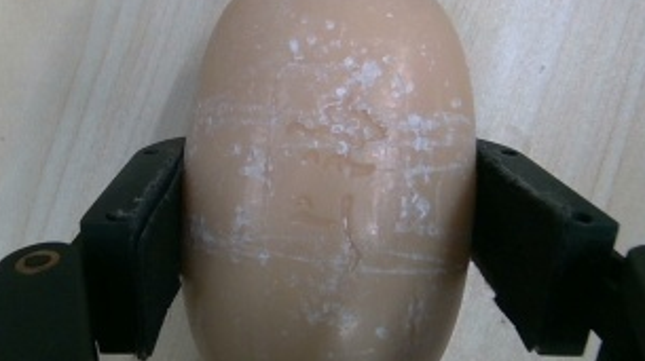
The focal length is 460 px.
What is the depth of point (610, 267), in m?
0.067
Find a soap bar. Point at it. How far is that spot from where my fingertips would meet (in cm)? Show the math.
Where the fingertips would meet: at (322, 172), depth ≈ 11.4 cm
Soap bar: at (333, 174), depth ≈ 7.3 cm
Ahead = object depth − fingertip depth = 7.3 − 11.4 = -4.1 cm
Right of the fingertips ≈ -0.2 cm
Down from the fingertips ≈ -0.2 cm
Straight-line distance = √(ahead² + right² + down²) = √((-4.1)² + (-0.2)² + (-0.2)²) = 4.1 cm
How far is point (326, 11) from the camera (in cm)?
7.9
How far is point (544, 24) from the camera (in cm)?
12.5
